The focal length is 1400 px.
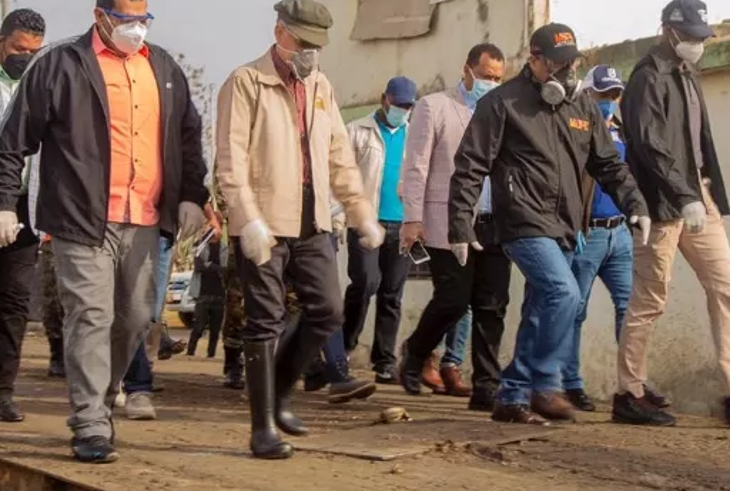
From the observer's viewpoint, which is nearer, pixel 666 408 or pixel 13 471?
pixel 13 471

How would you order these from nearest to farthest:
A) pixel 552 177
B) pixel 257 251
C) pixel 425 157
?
pixel 257 251
pixel 552 177
pixel 425 157

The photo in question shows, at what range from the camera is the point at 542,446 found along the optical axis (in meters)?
6.06

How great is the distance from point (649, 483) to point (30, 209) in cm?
342

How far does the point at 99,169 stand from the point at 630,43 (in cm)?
541

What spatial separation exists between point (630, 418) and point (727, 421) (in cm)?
49

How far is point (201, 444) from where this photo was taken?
6.10 metres

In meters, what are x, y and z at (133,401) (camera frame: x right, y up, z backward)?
(-1.20, -0.81, -7.27)

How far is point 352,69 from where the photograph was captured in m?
15.4

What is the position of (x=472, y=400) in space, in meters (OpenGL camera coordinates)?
(0.61, -0.87, -7.97)

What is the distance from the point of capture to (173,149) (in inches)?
234

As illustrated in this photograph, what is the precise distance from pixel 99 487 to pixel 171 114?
1786mm

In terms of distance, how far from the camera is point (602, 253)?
331 inches

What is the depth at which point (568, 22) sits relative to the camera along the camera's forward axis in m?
13.9

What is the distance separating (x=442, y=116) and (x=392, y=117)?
43.6 inches

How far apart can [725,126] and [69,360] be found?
16.5 ft

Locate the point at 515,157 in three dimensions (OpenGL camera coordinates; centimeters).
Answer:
(75, 44, -698)

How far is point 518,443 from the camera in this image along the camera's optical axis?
6.07 metres

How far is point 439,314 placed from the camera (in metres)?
8.18

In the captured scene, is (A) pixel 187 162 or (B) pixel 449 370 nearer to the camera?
(A) pixel 187 162

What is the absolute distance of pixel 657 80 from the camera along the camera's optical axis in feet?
23.7

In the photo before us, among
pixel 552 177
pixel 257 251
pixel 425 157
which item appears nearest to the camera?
pixel 257 251

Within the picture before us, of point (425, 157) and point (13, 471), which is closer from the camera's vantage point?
point (13, 471)
